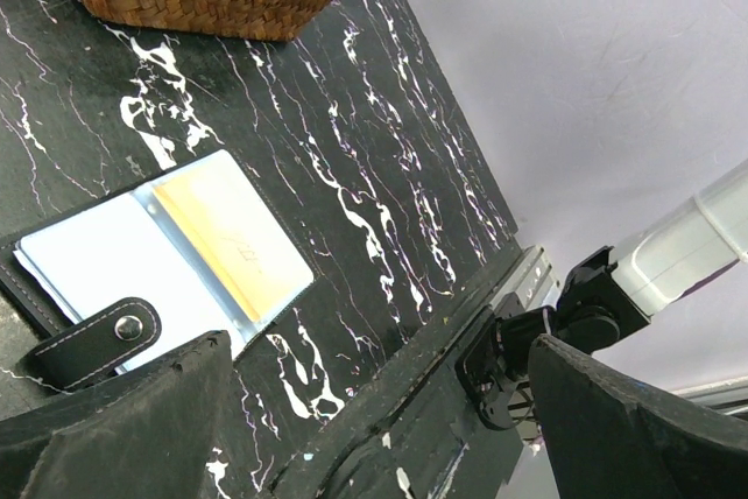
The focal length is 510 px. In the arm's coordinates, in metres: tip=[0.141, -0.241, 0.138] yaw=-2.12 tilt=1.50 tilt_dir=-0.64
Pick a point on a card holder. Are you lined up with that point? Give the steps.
Card holder: at (134, 268)
Going straight down, the gripper lands at: (146, 430)
Offset right in the image ≈ -0.030 m
Offset up in the image ≈ 0.066 m
Image right, in the arm's axes = (cos(yaw), sin(yaw)) = (cos(-2.12), sin(-2.12)) = (-0.522, -0.853)
Image up, in the arm's axes = (-sin(yaw), cos(yaw)) = (0.853, -0.522)
Move = offset right · image right + offset up · image up = -0.030 · (-0.522, -0.853) + 0.066 · (0.853, -0.522) = (0.072, -0.009) m
New position = tip + move = (0.141, -0.241) + (0.072, -0.009) = (0.213, -0.250) m
Distance to move = √(0.072² + (-0.009)²) = 0.073 m
Lined up (within 0.02 m)? 0.073 ≥ 0.02, so no
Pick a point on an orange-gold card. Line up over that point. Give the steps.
Orange-gold card: at (227, 239)
Going straight down, the gripper lands at: (146, 430)
Offset right in the image ≈ 0.011 m
Offset up in the image ≈ 0.106 m
Image right, in the arm's axes = (cos(yaw), sin(yaw)) = (cos(-2.12), sin(-2.12)) = (-0.522, -0.853)
Image up, in the arm's axes = (-sin(yaw), cos(yaw)) = (0.853, -0.522)
Move = offset right · image right + offset up · image up = 0.011 · (-0.522, -0.853) + 0.106 · (0.853, -0.522) = (0.085, -0.065) m
New position = tip + move = (0.141, -0.241) + (0.085, -0.065) = (0.226, -0.306) m
Distance to move = √(0.085² + (-0.065)²) = 0.107 m
Lined up before moving (within 0.02 m)? 0.107 ≥ 0.02, so no
